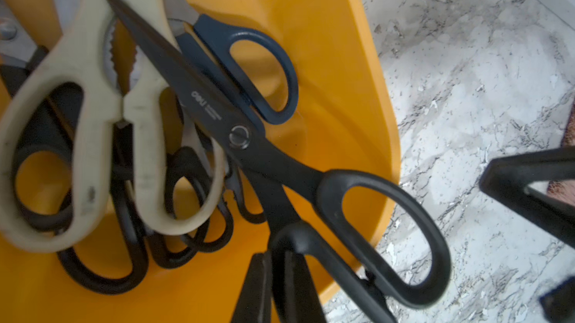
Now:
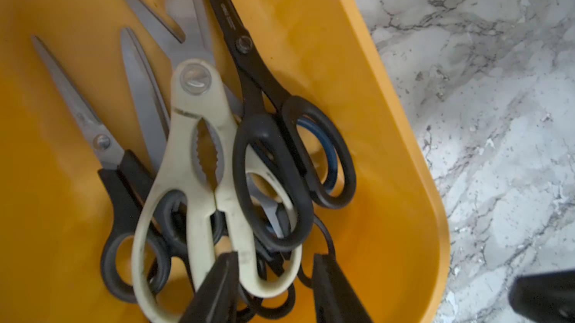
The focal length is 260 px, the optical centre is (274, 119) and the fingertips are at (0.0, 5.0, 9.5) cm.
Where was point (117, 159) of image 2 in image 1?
[26, 54]
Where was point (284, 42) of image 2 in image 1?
out of view
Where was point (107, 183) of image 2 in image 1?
[10, 82]
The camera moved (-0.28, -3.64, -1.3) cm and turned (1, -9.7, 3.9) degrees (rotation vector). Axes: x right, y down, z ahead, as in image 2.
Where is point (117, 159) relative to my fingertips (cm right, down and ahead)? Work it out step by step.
Match in image 1: (26, 54)
Lens distortion: small
Corrected for the turn = (26, 54) rotated by (-1, 9.7, -3.9) degrees = (97, 80)
Disparity in y = 80 − 159 = -79 px
Pixels from centre = 80 − 119 = -39 px
Depth = (focal length × move down − pixels from centre × move ahead) / disparity = (260 × (-3.64) − (-39) × (-1.3)) / (-79) = (-946.4 − 50.7) / (-79) = -997.1 / (-79) = 12.6 cm
Right of the camera = (x − centre x) × depth / focal length = (117 − 274) × 12.6 / 260 = -7.6 cm
Down from the camera = (y − centre y) × depth / focal length = (159 − 119) × 12.6 / 260 = 1.9 cm
Offset = (right, down, depth) − fingertips = (-7.6, 1.9, 12.6) − (0.0, 5.0, 9.5) = (-7.6, -3.1, 3.1) cm
Is that point where the fingertips would close? no
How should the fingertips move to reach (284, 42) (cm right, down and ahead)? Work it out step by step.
Match in image 1: out of view, so can't triangulate
Depth by eye ≈ 15.6 cm
Right of the camera ≈ 0.6 cm
Down from the camera ≈ -4.3 cm
Offset = (right, down, depth) − fingertips = (0.6, -4.3, 15.6) − (0.0, 5.0, 9.5) = (0.6, -9.3, 6.1) cm
Is that point where the fingertips would close? no
